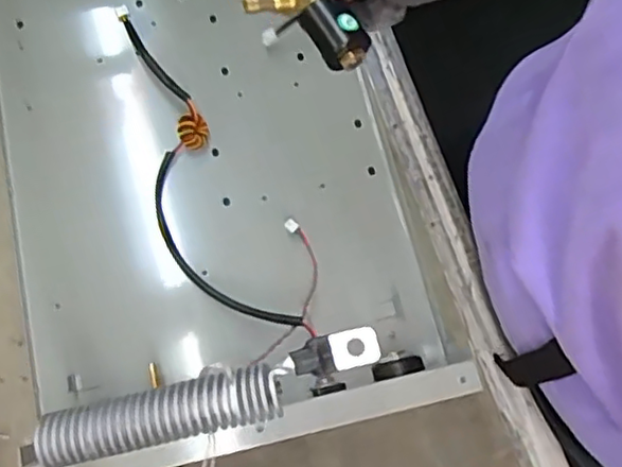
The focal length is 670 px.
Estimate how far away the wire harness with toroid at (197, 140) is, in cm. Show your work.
Endpoints: (119, 12), (275, 324)
Physical size ≈ 29.4 cm
Size in the image = √((275 − 119)² + (324 − 12)²) = 349 px
Distance from the camera = focal length × physical size / size in the image = 670 × 29.4 / 349 = 56.4 cm
